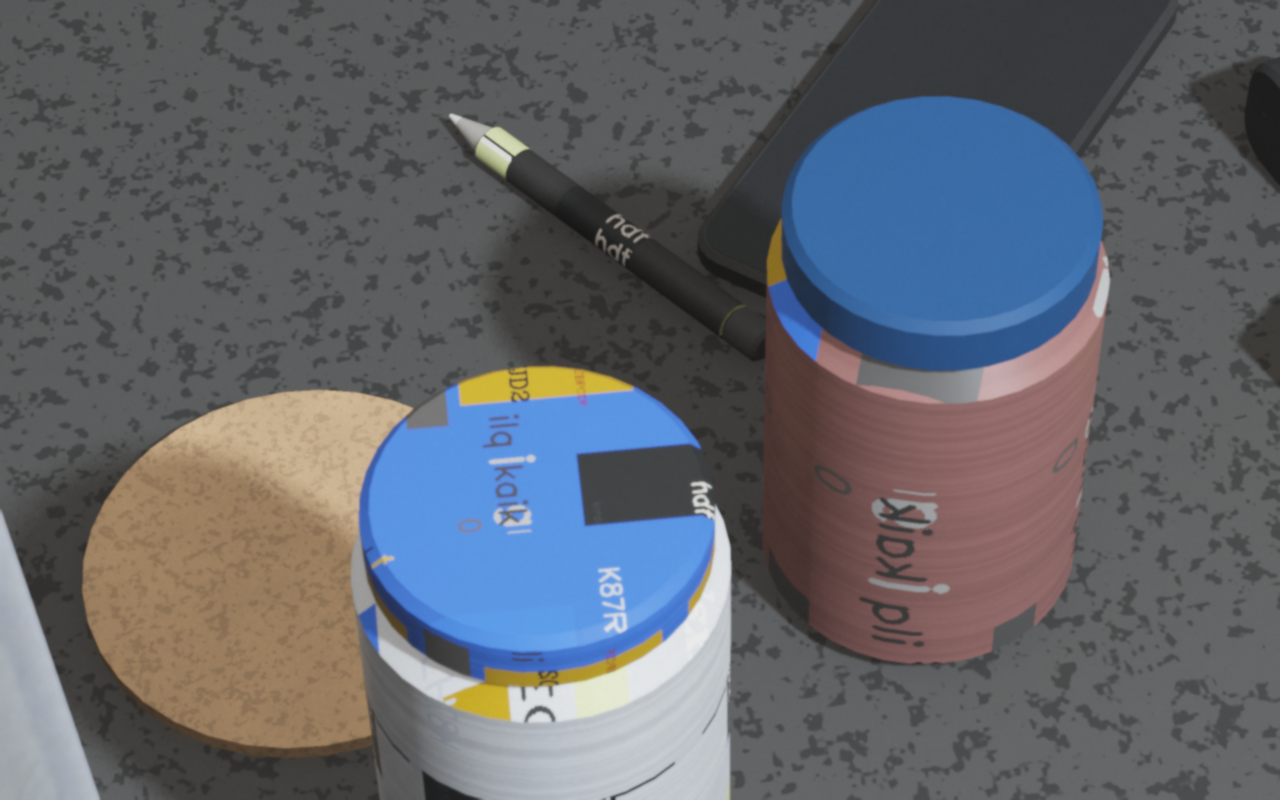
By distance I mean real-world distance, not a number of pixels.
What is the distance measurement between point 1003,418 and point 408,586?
6.02 inches

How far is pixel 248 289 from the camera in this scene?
86.8cm

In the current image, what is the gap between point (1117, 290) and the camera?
34.01 inches

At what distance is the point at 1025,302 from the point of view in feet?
2.322

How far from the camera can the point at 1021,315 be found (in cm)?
70.7

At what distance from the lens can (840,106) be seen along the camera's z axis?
892 mm

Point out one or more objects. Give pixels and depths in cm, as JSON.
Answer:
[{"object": "coaster", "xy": [242, 574], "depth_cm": 81.0}, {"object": "pen", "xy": [618, 238], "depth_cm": 86.5}]

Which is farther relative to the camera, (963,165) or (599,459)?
(963,165)

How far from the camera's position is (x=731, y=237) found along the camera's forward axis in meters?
0.865

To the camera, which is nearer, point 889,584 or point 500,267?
point 889,584

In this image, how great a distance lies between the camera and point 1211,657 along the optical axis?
79.6 cm

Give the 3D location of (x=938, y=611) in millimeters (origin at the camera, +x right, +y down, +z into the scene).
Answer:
(65, 46, 774)

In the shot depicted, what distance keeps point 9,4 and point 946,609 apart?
316mm

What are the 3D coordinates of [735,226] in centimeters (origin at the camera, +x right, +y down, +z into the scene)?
(2.3, -4.2, 86.8)

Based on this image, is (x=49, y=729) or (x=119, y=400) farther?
(x=119, y=400)

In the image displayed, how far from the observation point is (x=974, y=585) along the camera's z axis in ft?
2.520

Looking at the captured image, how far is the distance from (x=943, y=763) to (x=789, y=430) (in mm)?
85

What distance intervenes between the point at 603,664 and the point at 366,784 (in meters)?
0.164
